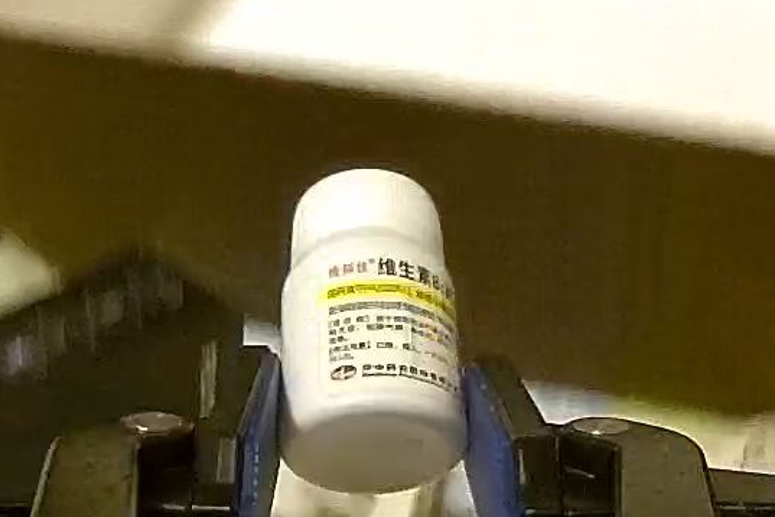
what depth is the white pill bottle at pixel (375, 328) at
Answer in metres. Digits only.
0.131
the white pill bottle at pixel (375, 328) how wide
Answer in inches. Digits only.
0.9
